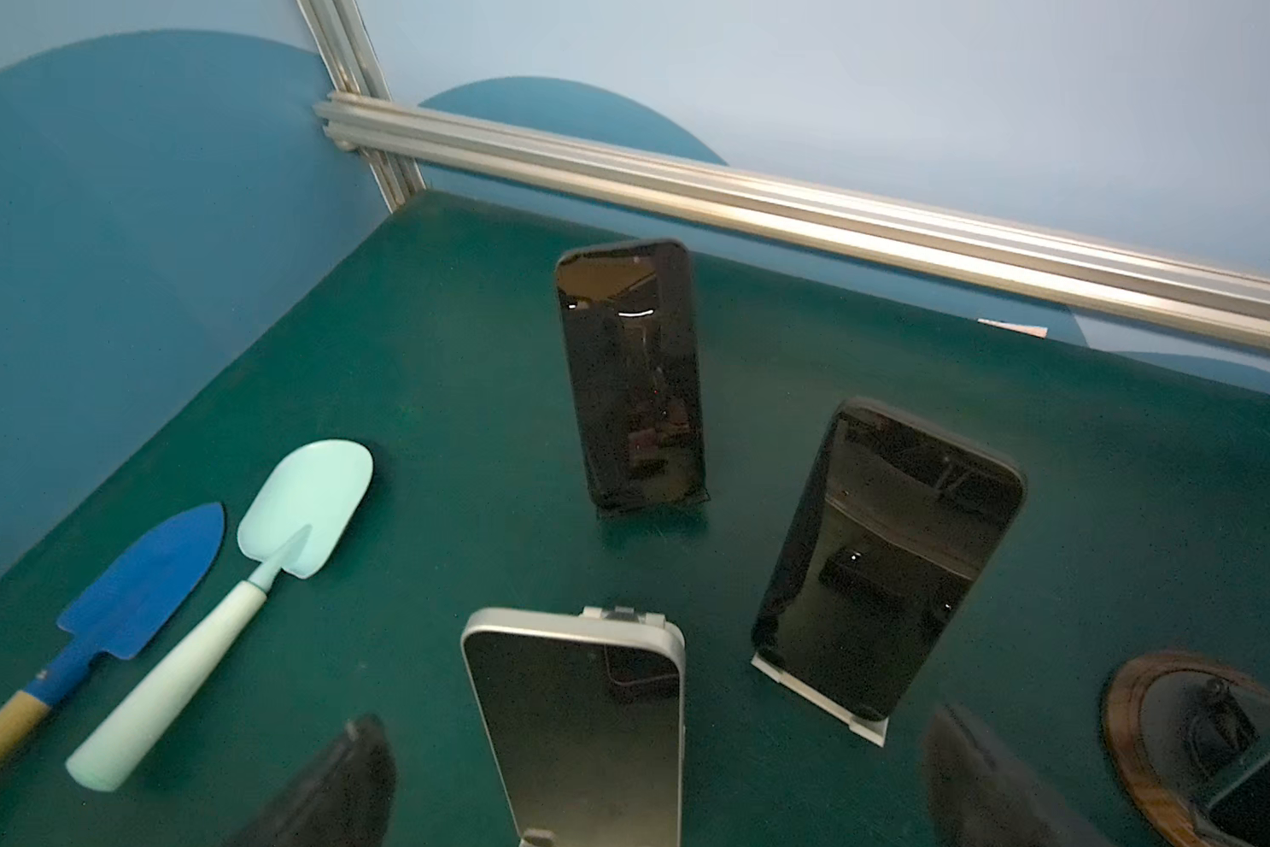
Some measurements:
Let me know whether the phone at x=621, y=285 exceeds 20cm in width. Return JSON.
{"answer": false}

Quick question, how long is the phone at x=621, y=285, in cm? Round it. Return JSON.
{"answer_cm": 15}

